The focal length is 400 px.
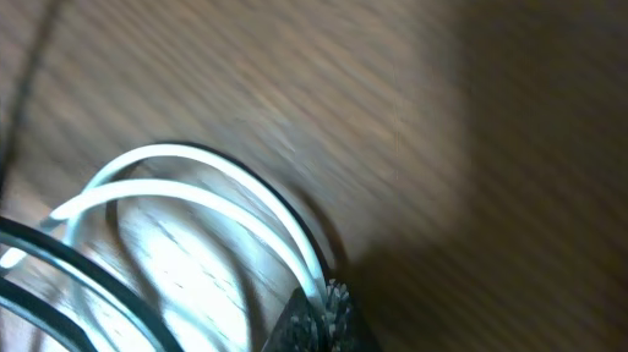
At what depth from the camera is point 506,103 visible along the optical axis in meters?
0.101

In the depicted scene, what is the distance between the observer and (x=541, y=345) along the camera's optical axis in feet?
0.320

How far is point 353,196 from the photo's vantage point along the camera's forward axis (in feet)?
0.334

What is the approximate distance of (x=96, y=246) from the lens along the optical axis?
0.105 metres

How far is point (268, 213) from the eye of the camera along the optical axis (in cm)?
10.3

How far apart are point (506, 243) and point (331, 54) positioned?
0.216ft

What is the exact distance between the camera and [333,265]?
101mm

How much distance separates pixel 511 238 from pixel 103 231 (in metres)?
0.106

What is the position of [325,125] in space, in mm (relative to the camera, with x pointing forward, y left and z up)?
(103, -3, 13)

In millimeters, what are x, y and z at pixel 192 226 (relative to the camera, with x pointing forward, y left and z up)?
(103, 32, -13)

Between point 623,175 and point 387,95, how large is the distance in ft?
0.204

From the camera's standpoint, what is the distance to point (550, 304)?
98 mm

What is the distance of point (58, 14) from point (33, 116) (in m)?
0.029

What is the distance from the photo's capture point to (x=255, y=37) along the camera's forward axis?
10.6 centimetres

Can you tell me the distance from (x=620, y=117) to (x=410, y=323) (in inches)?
2.91

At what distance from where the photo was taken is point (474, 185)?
0.330ft

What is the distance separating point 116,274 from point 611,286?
12.6cm

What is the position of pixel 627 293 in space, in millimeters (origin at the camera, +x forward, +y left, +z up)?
(97, -77, -29)
